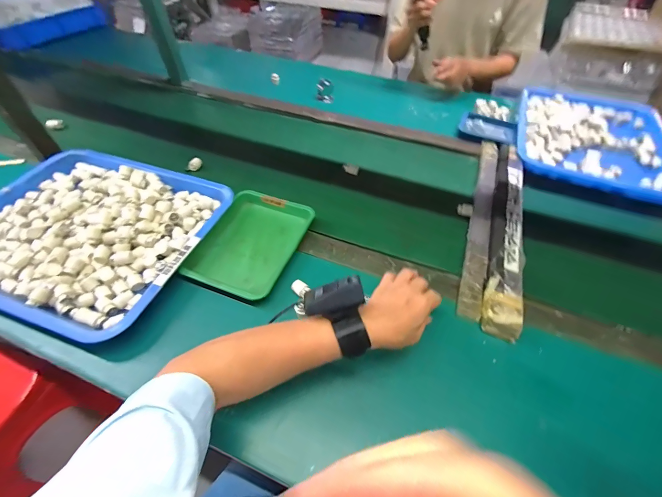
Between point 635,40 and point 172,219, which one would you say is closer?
point 172,219

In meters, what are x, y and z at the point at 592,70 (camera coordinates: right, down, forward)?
(1.496, -1.015, 1.731)

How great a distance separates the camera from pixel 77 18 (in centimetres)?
122.4

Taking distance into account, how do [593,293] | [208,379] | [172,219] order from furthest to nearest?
[593,293] → [172,219] → [208,379]

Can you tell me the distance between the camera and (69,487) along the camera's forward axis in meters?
0.20

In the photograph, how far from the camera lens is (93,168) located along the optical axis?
675 mm

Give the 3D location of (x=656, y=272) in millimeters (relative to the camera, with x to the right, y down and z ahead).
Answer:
(738, 54, 685)

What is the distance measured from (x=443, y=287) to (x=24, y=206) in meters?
0.78

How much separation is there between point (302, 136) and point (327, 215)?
216mm

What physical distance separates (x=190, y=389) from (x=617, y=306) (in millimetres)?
942

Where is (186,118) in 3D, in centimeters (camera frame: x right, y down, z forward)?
(-53.3, -48.0, 112.1)

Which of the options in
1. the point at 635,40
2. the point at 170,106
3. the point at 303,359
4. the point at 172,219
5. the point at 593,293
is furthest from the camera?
the point at 635,40

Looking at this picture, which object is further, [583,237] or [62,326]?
[583,237]

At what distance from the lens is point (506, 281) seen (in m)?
0.49

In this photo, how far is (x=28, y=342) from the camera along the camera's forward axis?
43.8 centimetres

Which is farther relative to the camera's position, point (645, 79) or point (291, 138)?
point (645, 79)

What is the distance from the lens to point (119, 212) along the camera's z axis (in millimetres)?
545

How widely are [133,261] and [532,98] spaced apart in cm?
110.7

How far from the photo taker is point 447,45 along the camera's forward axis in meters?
1.01

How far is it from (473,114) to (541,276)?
1.739ft

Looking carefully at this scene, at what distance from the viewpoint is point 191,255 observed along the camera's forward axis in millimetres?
525

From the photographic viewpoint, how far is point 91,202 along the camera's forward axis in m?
0.58

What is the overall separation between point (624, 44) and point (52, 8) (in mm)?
2658
